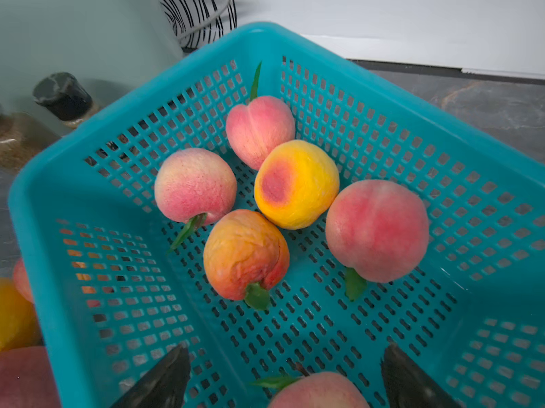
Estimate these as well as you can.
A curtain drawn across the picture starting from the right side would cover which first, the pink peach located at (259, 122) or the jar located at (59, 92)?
the pink peach
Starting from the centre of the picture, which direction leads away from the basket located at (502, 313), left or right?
left
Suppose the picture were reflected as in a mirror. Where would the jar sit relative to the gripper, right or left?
right
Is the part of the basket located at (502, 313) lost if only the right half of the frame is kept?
no
